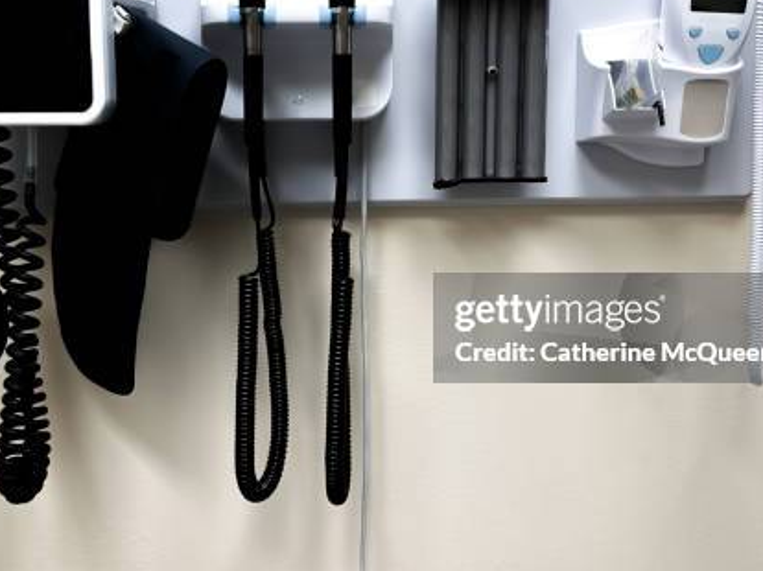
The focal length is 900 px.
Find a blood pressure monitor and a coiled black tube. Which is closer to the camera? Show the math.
Blood pressure monitor: pixel (19, 26), depth ~ 73.5 cm
Coiled black tube: pixel (21, 330), depth ~ 82.6 cm
Compare the depths: 73.5 < 82.6
Answer: blood pressure monitor
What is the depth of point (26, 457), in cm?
82.3
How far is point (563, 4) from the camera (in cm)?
88.6
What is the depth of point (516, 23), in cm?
85.0
